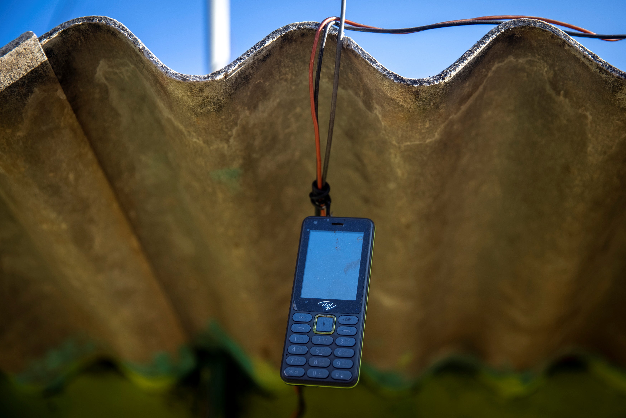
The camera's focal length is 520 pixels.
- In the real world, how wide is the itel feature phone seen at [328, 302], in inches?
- Looks like 2.1in.
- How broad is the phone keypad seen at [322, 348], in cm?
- 4.8cm wide.
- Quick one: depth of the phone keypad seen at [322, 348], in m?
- Roughly 0.366m from the viewpoint.
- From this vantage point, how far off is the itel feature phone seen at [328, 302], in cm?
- The depth is 38.2cm.
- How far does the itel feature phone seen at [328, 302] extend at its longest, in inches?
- It measures roughly 4.9in.
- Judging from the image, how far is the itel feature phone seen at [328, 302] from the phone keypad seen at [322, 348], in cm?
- Roughly 3.3cm in a straight line.
